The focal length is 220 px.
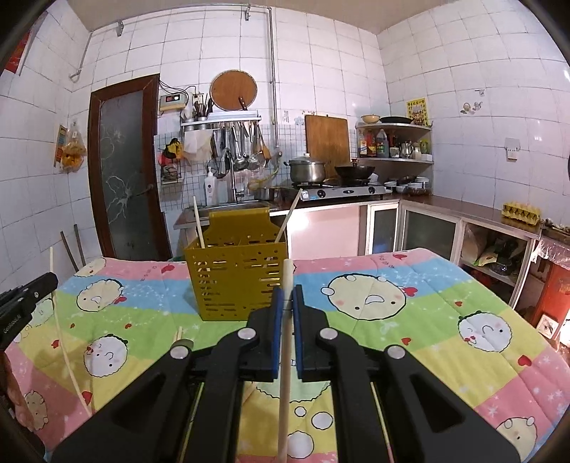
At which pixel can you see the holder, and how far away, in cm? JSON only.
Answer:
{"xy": [236, 281], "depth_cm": 31.5}

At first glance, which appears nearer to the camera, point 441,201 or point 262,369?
point 262,369

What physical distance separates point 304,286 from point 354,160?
1.727m

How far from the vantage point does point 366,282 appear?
40.1cm

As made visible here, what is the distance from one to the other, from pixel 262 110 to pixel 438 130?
5.184 ft

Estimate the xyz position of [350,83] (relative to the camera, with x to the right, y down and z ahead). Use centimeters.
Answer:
(63.8, -148.5, 173.9)

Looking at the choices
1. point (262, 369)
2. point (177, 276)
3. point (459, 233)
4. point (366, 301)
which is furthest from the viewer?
point (459, 233)

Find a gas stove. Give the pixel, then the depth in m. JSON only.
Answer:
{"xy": [341, 192], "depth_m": 1.385}

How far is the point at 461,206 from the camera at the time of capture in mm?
1232

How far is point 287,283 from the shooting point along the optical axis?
130mm

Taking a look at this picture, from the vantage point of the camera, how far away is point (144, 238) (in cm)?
150.2

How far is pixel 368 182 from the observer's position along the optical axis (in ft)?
5.278

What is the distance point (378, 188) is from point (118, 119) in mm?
2103

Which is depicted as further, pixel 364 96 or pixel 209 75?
pixel 364 96

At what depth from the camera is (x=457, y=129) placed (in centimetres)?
128.4

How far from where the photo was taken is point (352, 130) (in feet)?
6.128

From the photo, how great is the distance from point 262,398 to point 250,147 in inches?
63.51

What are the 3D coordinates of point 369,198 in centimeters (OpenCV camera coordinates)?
(58.2, -24.4, 144.7)

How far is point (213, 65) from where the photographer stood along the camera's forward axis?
1.305m

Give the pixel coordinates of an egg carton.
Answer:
(522, 213)
